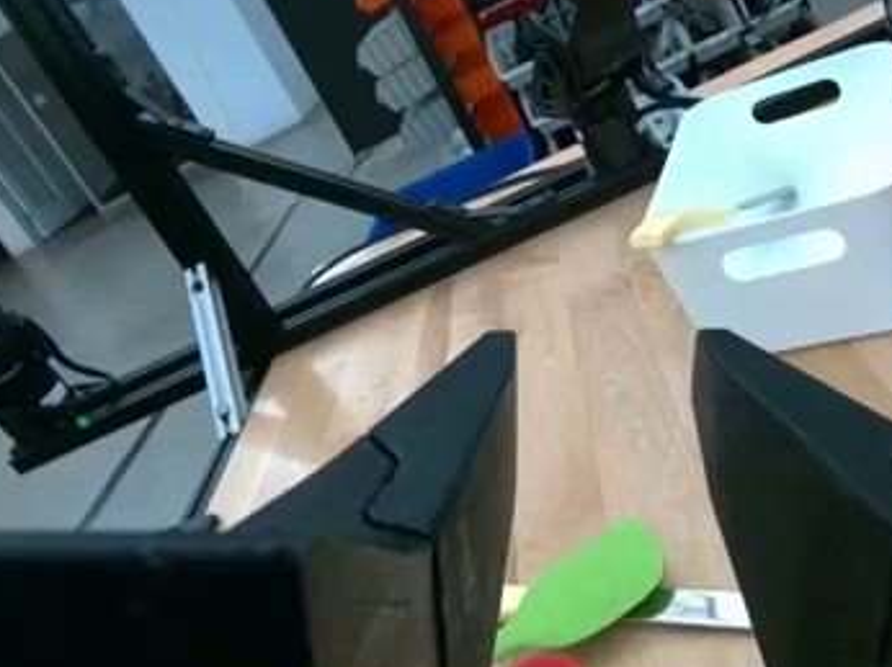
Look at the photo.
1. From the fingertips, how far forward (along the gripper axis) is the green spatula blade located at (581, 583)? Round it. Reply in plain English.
The forward distance from the fingertips along the gripper's axis to the green spatula blade located at (581, 583) is 7 in.
